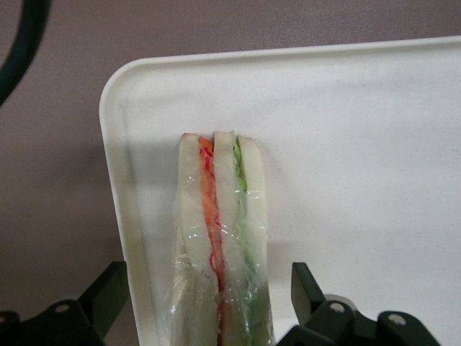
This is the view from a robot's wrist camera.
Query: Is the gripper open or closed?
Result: The gripper is open.
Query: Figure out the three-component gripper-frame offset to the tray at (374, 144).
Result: right: 10.5 centimeters, up: 6.9 centimeters and forward: 2.8 centimeters
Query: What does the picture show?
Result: A sandwich wrapped in clear plastic lies on a white tray between two black gripper fingers.
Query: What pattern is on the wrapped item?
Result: Red, green and white lengthwise stripes
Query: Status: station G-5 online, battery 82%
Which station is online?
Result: Station G-5 is online.
